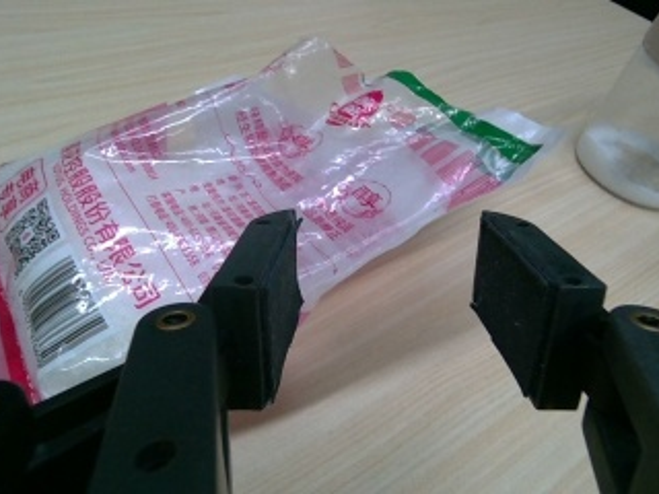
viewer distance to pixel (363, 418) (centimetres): 16.5
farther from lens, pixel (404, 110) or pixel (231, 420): pixel (404, 110)
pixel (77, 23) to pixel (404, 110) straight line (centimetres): 26.4
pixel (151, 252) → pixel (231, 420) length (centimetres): 6.5
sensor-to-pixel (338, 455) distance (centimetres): 15.6
